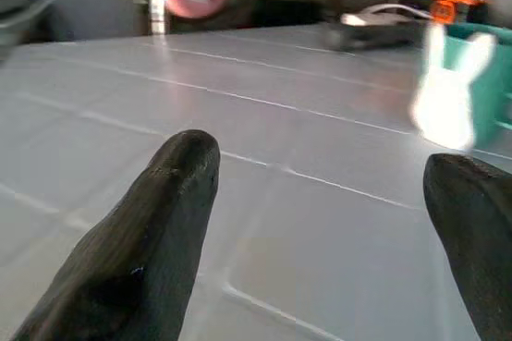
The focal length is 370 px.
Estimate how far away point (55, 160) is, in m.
0.278
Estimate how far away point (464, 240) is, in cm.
8.1
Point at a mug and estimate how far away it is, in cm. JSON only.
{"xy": [475, 64], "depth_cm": 27.3}
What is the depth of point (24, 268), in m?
0.188
